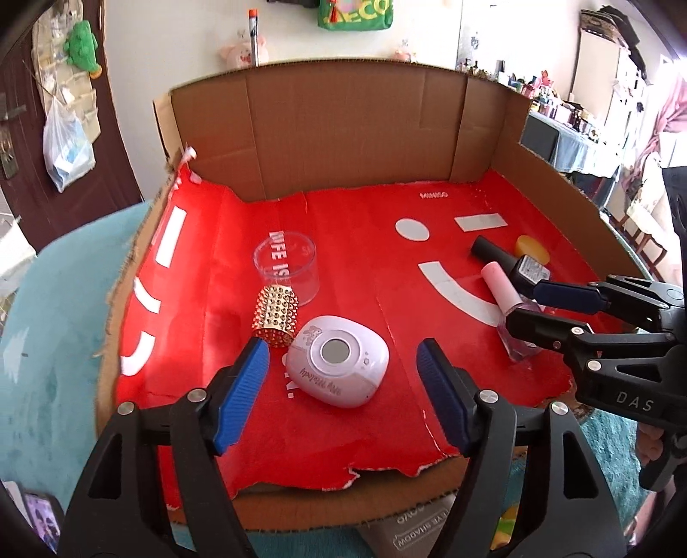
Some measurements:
[request] The gold studded cylinder is the target. Does the cardboard box at (344,128) need to go farther from the camera or closer to it to reach it? Answer with one word.
[reply] Closer
[request] With fingers that open to 0.01 meters, is the gold studded cylinder too wide for the gripper to close around it? True or false?
[reply] True
[request] Image-space vertical direction needed to move the gold studded cylinder onto the cardboard box at (344,128): up or down?
[reply] Up
